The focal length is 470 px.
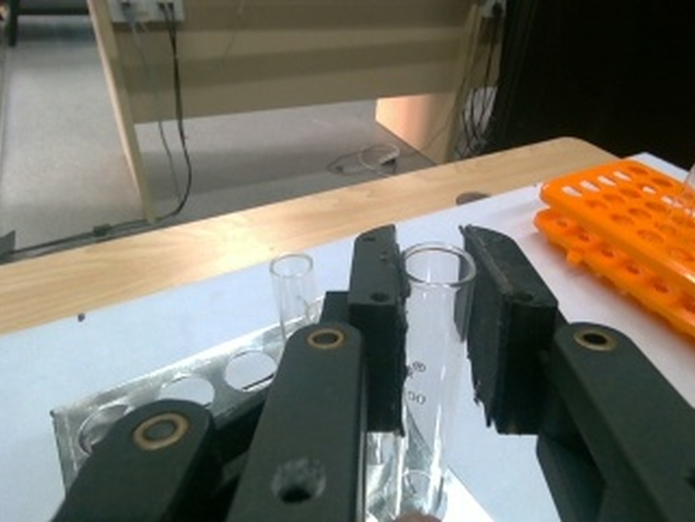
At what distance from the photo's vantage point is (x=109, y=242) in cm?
38.6

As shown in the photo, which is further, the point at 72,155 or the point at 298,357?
the point at 72,155

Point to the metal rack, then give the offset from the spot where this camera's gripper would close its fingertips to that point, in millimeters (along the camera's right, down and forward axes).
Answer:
[140,390], offset (-89, 43, 57)

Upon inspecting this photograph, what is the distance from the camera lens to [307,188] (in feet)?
5.810

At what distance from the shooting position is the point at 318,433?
5.6 cm

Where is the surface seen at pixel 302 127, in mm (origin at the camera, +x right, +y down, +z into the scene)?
(-204, -626, 2233)

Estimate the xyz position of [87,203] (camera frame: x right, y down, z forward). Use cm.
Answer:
(-88.2, -19.6, 167.3)

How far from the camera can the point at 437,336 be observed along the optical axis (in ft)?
0.313

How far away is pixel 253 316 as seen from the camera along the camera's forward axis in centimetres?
30.1

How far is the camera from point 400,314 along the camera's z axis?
3.37 inches

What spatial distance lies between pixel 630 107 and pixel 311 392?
4.513ft

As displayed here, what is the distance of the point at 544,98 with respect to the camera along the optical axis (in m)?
1.322

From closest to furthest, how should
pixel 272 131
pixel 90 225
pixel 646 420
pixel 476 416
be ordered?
pixel 646 420 → pixel 476 416 → pixel 90 225 → pixel 272 131

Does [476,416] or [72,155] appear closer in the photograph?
[476,416]

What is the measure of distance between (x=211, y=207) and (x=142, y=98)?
0.409m

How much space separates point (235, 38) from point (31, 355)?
4.201ft

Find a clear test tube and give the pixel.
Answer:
(433, 327)

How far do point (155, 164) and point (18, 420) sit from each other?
1.608m

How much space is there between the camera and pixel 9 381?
0.256m
